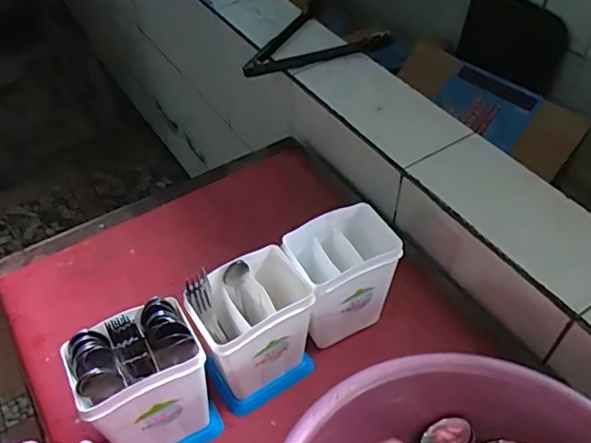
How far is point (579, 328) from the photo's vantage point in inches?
24.30

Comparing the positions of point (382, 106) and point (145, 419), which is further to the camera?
point (382, 106)

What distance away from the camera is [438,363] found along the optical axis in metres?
0.554

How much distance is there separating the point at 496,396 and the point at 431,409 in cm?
7.1

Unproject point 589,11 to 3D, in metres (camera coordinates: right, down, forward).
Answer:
(0.856, -0.613, 1.548)

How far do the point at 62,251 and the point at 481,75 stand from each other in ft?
4.036

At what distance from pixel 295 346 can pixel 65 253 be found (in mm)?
402

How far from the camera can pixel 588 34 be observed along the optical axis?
157.1 centimetres

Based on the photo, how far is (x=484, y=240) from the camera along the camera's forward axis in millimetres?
698

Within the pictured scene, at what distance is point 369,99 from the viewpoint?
912 millimetres

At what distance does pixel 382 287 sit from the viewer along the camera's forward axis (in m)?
0.657

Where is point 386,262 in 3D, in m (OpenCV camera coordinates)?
(0.104, 0.047, 0.609)

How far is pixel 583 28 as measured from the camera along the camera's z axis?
1582 millimetres

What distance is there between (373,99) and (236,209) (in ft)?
0.986

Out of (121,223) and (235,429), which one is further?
(121,223)

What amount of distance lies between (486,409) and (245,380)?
264mm

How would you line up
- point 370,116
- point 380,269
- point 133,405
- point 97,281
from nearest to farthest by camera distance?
point 133,405 < point 380,269 < point 97,281 < point 370,116

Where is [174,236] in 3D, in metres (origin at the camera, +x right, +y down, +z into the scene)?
(-0.196, 0.023, 0.857)

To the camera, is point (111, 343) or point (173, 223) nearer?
point (111, 343)

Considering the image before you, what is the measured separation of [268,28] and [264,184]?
1.638 feet

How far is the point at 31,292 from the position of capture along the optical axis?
2.511 feet

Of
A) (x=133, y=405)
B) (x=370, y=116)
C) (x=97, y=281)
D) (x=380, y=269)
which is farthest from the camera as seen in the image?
(x=370, y=116)

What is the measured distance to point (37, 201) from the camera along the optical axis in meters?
1.799
